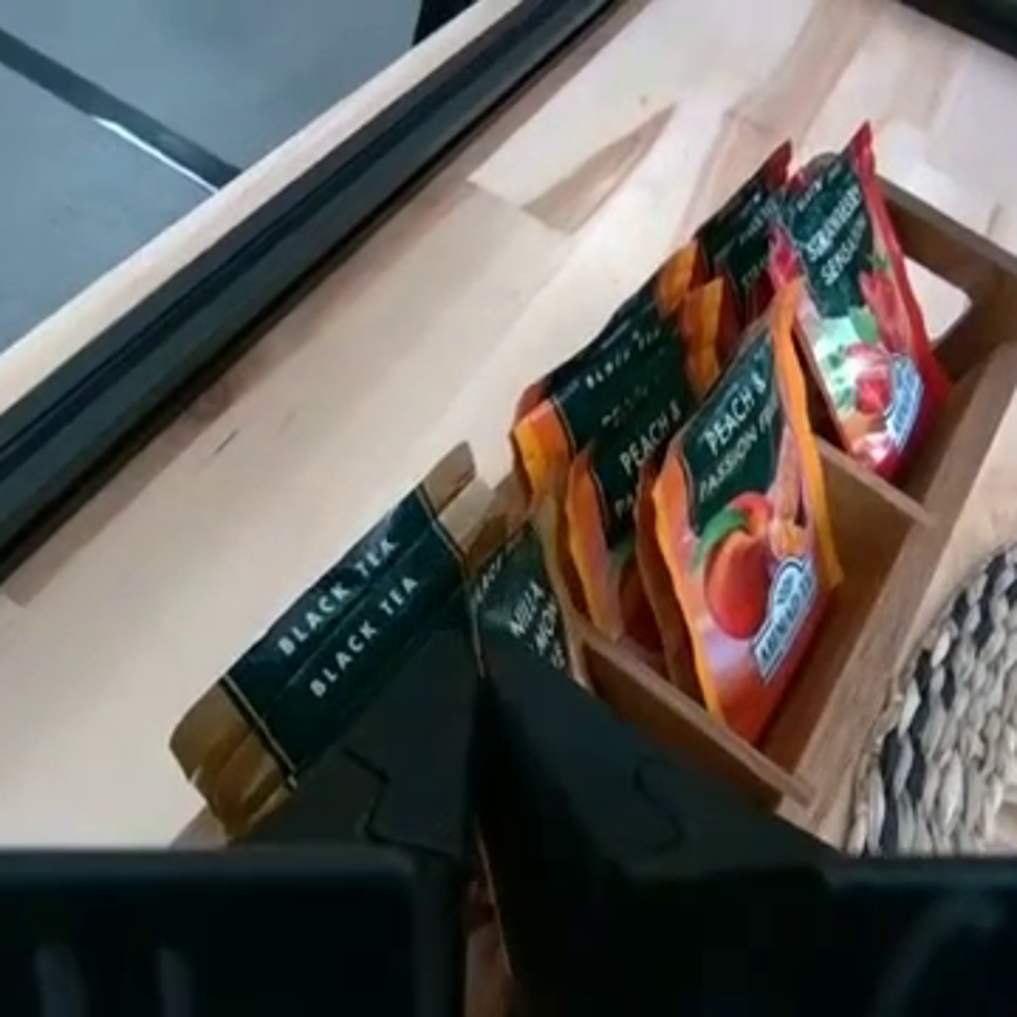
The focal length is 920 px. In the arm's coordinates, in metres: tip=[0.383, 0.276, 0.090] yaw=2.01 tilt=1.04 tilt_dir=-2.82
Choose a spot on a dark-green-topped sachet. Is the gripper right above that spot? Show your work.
Dark-green-topped sachet: pixel (365, 628)
Spot straight below the gripper: (364, 897)
Offset right in the image: about -0.011 m
Offset up in the image: about 0.017 m
Image right, in the arm's axes = (cos(yaw), sin(yaw)) = (cos(2.01), sin(2.01)) = (-0.425, 0.905)
Image up, in the arm's axes = (-sin(yaw), cos(yaw)) = (-0.905, -0.425)
Move = offset right * image right + offset up * image up = -0.011 * (-0.425, 0.905) + 0.017 * (-0.905, -0.425) = (-0.011, -0.017) m
Target = tip + move = (0.383, 0.276) + (-0.011, -0.017) = (0.372, 0.259) m
Length of the move = sqrt((-0.011)^2 + (-0.017)^2) = 0.02025 m
Lined up (within 0.02 m)? 0.02025 >= 0.02, so no
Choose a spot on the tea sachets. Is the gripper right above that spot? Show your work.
Tea sachets: pixel (741, 552)
Spot straight below the gripper: (364, 897)
Offset right in the image: about 0.061 m
Offset up in the image: about 0.048 m
Image right, in the arm's axes = (cos(yaw), sin(yaw)) = (cos(2.01), sin(2.01)) = (-0.425, 0.905)
Image up, in the arm's axes = (-sin(yaw), cos(yaw)) = (-0.905, -0.425)
Move = offset right * image right + offset up * image up = 0.061 * (-0.425, 0.905) + 0.048 * (-0.905, -0.425) = (-0.069, 0.035) m
Target = tip + move = (0.383, 0.276) + (-0.069, 0.035) = (0.314, 0.311) m
Length of the move = sqrt((-0.069)^2 + 0.035^2) = 0.077 m
Lined up (within 0.02 m)? 0.077 >= 0.02, so no
